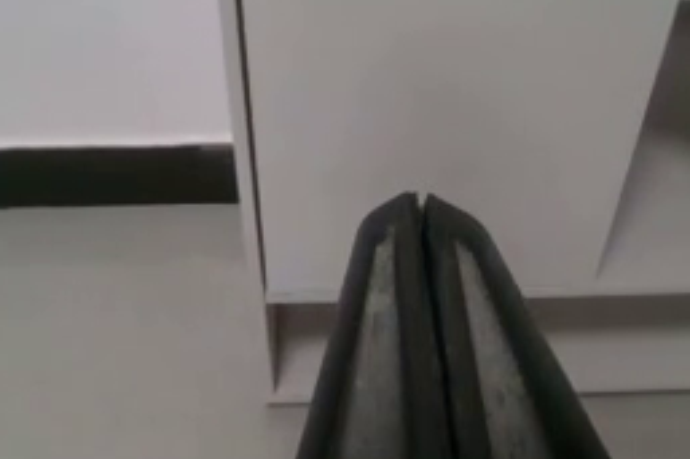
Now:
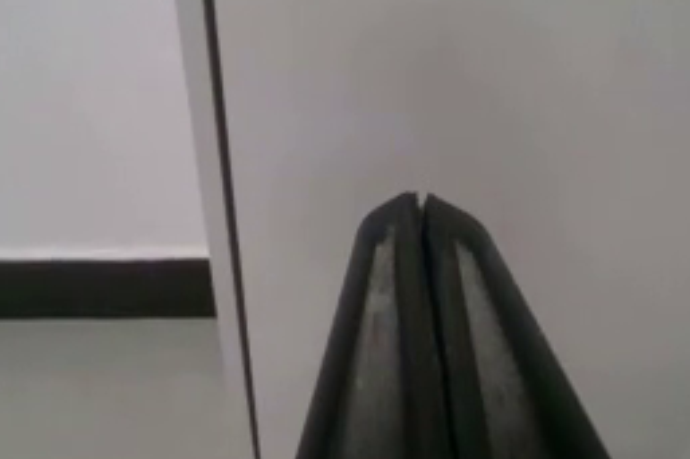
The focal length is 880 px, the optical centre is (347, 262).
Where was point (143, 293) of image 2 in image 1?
[162, 178]
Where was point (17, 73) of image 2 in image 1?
out of view
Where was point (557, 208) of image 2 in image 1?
out of view
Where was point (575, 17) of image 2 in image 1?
out of view
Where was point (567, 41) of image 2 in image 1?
out of view
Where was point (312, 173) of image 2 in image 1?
out of view
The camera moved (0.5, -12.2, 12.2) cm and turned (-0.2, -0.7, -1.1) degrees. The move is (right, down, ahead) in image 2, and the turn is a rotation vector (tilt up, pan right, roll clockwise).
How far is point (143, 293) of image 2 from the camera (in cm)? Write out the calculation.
Same point in image 1: (162, 178)
Lens distortion: small
Without the rotation = (162, 178) rotated by (0.2, 0.7, 1.1) degrees = (175, 172)
Disparity in y = 172 - 293 = -121 px
Pixels from centre = 172 - 262 = -90 px
Depth = (focal length * move down - pixels from centre * move ahead) / disparity = (880 * (-12.2) - (-90) * 12.2) / (-121) = (-10736 - (-1098)) / (-121) = -9638 / (-121) = 79.7 cm
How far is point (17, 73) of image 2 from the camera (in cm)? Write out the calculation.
Same point in image 1: out of view, so can't triangulate
Depth: about 63.4 cm
